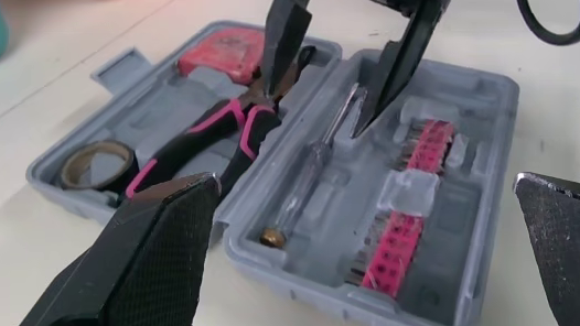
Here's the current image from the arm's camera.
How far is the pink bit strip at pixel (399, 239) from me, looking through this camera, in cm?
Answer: Looks like 20.8 cm.
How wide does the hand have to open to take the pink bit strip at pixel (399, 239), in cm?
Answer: roughly 1.7 cm
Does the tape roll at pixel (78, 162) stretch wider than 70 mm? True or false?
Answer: false
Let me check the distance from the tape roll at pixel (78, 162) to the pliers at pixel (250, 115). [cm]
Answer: Straight line: 10.5 cm.
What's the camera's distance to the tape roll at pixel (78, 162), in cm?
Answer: 25.9 cm or so.
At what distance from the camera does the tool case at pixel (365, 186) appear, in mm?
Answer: The tool case at pixel (365, 186) sits about 243 mm away.
